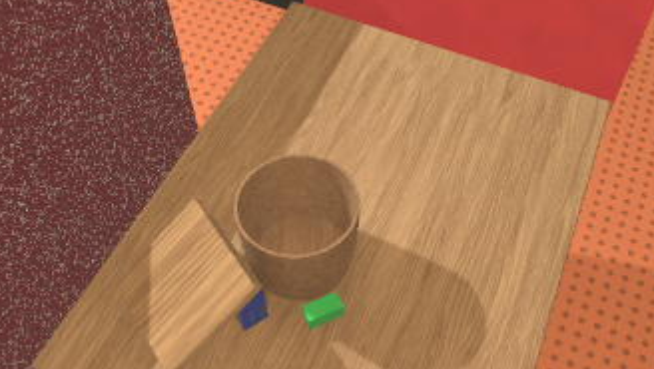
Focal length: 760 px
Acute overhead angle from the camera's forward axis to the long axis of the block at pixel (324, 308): 67 degrees
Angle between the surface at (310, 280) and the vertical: 4 degrees
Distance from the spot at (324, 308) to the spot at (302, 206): 6 in
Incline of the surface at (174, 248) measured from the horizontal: 35 degrees
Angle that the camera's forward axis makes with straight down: 35 degrees
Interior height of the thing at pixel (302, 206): 5 in
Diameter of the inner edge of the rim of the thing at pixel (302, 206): 6 in
